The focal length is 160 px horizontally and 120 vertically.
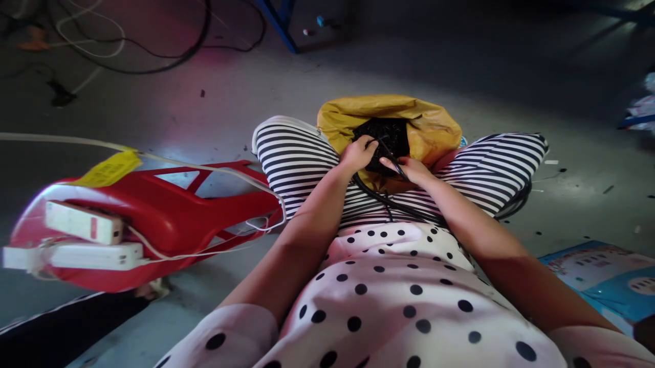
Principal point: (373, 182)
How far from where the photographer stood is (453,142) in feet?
1.754

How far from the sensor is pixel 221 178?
2.695ft

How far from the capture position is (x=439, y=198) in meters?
0.338

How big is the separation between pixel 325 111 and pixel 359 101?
0.380 feet

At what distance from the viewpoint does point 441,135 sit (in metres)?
0.552

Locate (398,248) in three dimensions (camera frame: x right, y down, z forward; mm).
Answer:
(38, 134, 249)

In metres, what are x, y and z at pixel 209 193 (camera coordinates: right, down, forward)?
(-0.843, 0.076, 0.830)

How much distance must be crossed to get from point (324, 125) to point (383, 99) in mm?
221

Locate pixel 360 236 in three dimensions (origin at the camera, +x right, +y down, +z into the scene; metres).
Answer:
(-0.023, 0.120, 0.271)

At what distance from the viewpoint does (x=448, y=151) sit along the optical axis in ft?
1.772

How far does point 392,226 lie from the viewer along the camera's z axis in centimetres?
28.2

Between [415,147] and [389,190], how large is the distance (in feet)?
0.755

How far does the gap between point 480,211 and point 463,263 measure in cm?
12.0

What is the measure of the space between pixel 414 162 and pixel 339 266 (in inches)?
12.06

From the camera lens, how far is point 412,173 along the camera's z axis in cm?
35.8

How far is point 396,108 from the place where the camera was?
0.560m

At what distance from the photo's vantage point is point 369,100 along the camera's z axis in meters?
0.514

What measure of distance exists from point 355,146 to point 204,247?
0.537 metres
